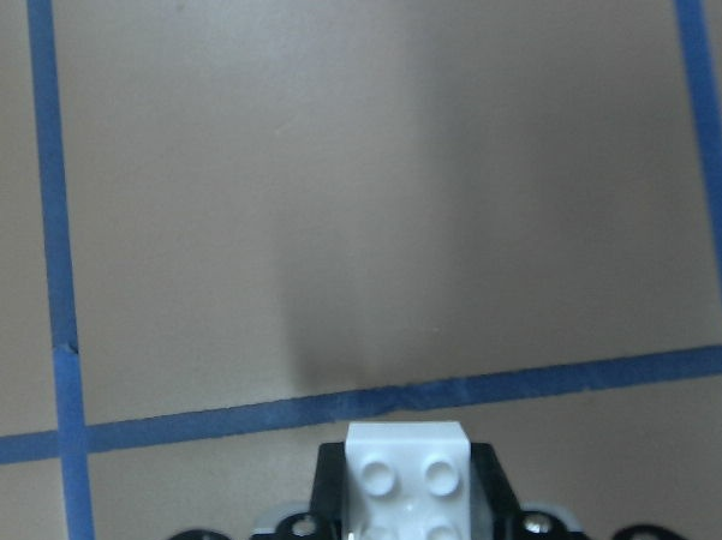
In this picture, how far from the camera is the point at (49, 166)?
(A) 15.0 cm
(B) 22.6 cm
Answer: B
From this vantage point, how far off is the point at (518, 120)?
(A) 39.8 cm
(B) 21.3 cm
Answer: B
The point at (15, 397) — depth?
(A) 22.2 cm
(B) 10.3 cm
Answer: A
What's the camera's distance to the point at (52, 171)?
(A) 22.6 cm
(B) 47.1 cm
Answer: A
Estimate depth: the point at (55, 363).
(A) 22.1 cm
(B) 45.8 cm
(C) 196.5 cm
(D) 94.9 cm
Answer: A
Depth reading at the point at (25, 161)?
(A) 22.7 cm
(B) 33.8 cm
Answer: A
distance from camera to the point at (443, 274)?
(A) 21.1 cm
(B) 9.6 cm
Answer: A
